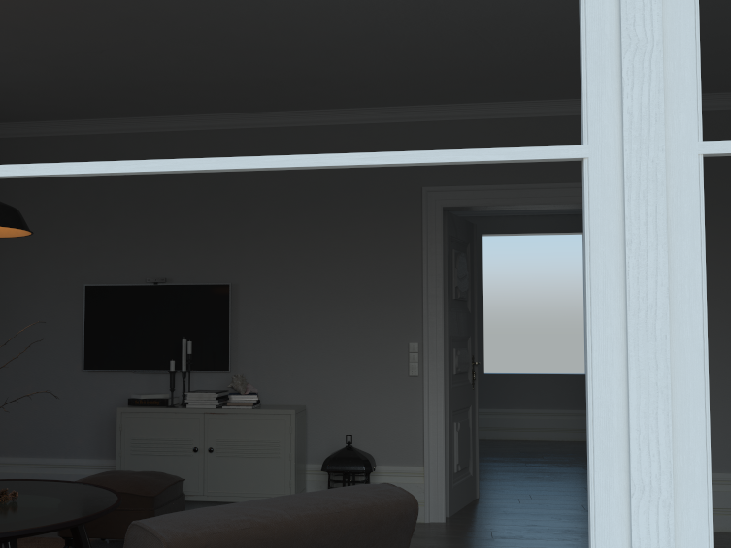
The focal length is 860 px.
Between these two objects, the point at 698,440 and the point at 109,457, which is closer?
the point at 698,440

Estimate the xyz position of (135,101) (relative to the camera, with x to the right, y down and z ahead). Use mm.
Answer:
(-1499, -1125, 5560)

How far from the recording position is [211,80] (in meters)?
5.14

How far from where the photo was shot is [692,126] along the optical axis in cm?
119

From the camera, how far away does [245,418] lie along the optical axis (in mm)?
5279

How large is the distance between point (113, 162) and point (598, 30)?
723 mm

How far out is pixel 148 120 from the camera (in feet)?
19.6

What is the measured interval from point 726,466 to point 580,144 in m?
2.23

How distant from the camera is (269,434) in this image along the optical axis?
17.2ft

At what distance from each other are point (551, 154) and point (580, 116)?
4729 mm

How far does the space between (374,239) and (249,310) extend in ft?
3.21

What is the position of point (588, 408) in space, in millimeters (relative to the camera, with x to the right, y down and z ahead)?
(302, 183, 1178)

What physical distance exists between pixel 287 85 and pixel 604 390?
172 inches

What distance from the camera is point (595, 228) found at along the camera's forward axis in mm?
1194

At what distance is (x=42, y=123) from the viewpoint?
6.05 meters

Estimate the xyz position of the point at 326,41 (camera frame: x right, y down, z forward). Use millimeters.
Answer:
(-203, -1209, 4483)

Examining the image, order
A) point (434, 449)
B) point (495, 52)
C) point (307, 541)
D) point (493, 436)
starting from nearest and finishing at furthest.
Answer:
1. point (307, 541)
2. point (495, 52)
3. point (434, 449)
4. point (493, 436)

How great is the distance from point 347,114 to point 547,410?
218 inches

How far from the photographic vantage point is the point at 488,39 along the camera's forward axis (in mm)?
4496

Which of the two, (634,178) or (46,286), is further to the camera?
(46,286)

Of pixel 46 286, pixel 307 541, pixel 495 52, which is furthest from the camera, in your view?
pixel 46 286

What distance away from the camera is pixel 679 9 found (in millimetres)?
1204

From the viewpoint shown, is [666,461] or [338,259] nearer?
[666,461]
